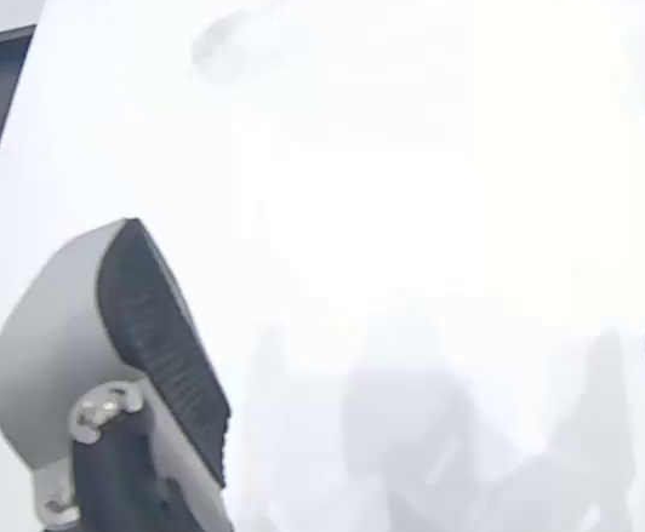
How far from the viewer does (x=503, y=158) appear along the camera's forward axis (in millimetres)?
216

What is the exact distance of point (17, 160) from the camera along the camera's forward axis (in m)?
0.289

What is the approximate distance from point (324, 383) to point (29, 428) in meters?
0.122

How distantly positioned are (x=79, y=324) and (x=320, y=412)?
0.122m

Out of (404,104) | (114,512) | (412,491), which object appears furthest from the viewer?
(404,104)

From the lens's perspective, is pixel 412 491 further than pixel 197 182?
No

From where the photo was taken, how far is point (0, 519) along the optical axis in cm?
22.5

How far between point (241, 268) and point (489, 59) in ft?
0.439

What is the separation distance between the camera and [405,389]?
194mm

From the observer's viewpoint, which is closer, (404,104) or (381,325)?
(381,325)

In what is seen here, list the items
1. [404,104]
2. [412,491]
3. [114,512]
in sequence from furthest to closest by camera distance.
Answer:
[404,104]
[412,491]
[114,512]

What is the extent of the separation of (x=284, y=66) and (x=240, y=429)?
0.158 m

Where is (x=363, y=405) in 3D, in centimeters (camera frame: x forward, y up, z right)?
(19.7, -4.7, 1.4)

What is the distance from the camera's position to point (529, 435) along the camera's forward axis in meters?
0.176

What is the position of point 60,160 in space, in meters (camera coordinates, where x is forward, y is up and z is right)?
(0.282, 0.048, -0.117)

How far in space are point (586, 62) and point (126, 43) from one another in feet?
0.723

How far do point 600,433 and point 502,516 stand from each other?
40mm

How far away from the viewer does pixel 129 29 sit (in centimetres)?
30.4

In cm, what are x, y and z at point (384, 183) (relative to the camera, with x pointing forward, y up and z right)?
(22.8, 3.2, 2.5)

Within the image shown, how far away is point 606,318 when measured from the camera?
0.181 metres

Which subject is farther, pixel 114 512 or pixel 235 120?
pixel 235 120

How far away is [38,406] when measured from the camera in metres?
0.089

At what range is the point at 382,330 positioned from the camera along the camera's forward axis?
205 mm
